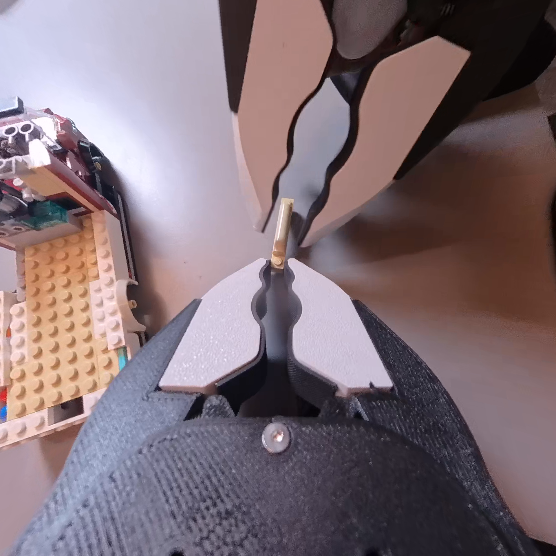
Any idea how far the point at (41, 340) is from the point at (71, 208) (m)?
~0.070 meters

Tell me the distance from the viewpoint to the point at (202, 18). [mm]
~219 millimeters

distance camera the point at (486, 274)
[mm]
~149 millimeters

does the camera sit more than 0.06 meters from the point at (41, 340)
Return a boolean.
true

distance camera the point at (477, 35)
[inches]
~2.8 inches

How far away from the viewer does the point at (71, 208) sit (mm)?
~128 millimeters

